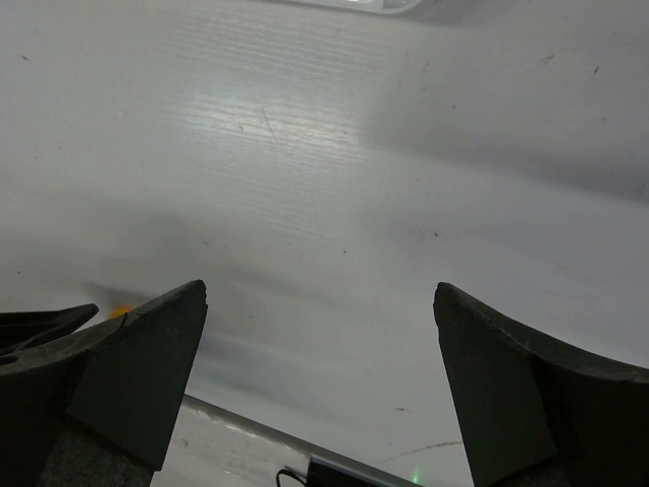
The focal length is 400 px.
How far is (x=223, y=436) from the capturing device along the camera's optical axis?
410 millimetres

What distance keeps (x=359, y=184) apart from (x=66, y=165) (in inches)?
9.03

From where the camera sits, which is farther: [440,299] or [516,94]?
[516,94]

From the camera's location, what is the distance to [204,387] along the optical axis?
1.263ft

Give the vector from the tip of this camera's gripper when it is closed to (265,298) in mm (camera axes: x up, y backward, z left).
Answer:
(-24, -148, 45)

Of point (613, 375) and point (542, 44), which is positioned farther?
point (542, 44)

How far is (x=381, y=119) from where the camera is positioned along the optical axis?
0.205 meters

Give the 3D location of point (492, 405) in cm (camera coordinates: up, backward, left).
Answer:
(-3.9, -9.4, -3.8)

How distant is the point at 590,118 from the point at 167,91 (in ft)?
0.742

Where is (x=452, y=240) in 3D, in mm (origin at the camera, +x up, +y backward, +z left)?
(0, -226, -68)

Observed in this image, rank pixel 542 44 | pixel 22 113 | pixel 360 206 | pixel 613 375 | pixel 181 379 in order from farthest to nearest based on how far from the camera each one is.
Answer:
1. pixel 22 113
2. pixel 360 206
3. pixel 542 44
4. pixel 181 379
5. pixel 613 375

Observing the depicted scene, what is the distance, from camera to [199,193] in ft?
0.882

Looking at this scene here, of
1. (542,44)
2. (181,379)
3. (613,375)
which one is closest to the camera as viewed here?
(613,375)

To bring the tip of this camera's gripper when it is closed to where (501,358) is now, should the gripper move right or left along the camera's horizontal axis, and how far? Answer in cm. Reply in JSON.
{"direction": "right", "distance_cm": 4.3}

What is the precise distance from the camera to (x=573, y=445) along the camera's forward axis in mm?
63

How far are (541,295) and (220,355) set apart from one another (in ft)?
0.857

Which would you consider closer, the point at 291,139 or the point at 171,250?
the point at 291,139

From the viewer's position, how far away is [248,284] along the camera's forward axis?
11.64 inches

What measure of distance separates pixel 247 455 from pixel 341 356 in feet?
0.660

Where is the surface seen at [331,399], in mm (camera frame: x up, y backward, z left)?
(-131, -331, 1)

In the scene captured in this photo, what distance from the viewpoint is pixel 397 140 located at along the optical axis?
20.8 centimetres

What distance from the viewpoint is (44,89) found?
0.269 metres

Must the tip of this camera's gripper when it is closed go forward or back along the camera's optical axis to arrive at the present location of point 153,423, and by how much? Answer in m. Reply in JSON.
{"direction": "back", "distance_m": 0.041}

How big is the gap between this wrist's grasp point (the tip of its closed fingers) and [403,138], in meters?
0.101

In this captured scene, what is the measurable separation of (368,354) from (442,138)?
0.542 feet

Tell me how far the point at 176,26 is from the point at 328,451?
360 mm

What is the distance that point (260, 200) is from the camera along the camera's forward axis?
25.5cm
